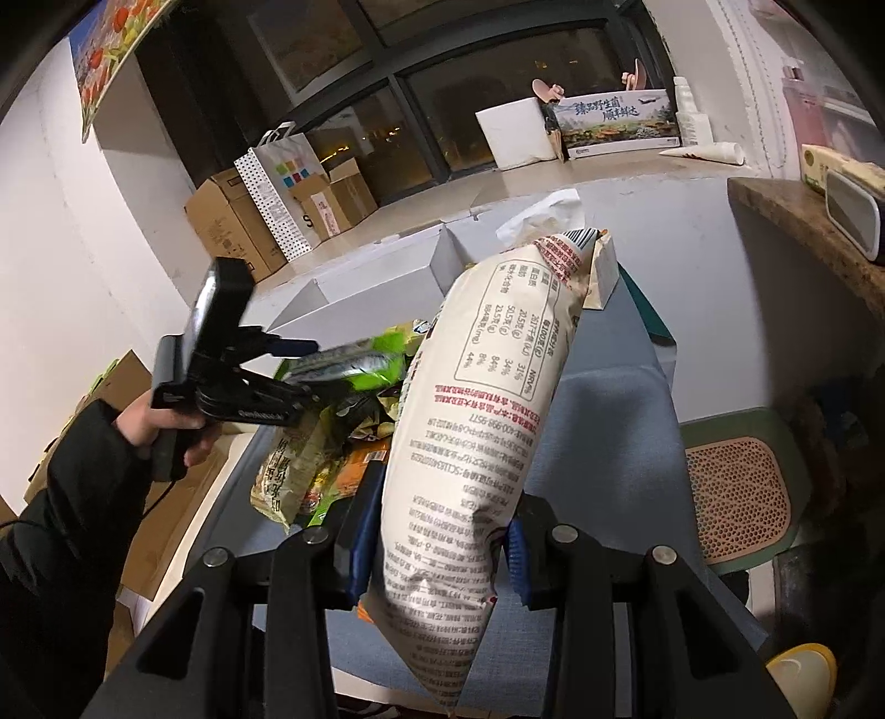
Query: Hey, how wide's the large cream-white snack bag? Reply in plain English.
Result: For the large cream-white snack bag, the width is 38 millimetres.
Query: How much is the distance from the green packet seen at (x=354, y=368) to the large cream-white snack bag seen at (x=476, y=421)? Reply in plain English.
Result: From the green packet to the large cream-white snack bag it is 237 millimetres.
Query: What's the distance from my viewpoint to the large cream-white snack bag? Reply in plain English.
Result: The large cream-white snack bag is at a depth of 81 millimetres.
